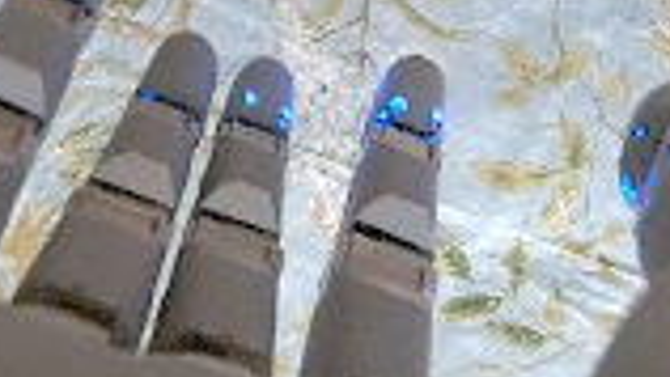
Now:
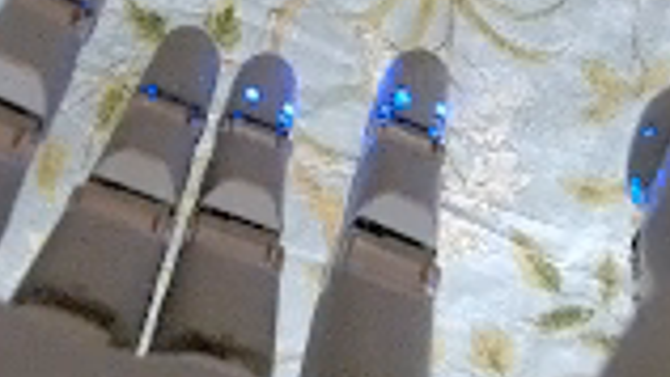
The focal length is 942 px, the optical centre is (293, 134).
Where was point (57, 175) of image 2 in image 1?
out of view
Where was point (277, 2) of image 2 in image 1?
out of view
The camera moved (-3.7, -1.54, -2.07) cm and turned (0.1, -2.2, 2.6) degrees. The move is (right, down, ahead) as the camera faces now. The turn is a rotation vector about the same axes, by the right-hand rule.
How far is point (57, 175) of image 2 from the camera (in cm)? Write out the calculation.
In image 1: out of view, so can't triangulate
Depth ≈ 61.3 cm
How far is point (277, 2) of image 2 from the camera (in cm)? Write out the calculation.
In image 1: out of view, so can't triangulate
Depth ≈ 61.3 cm
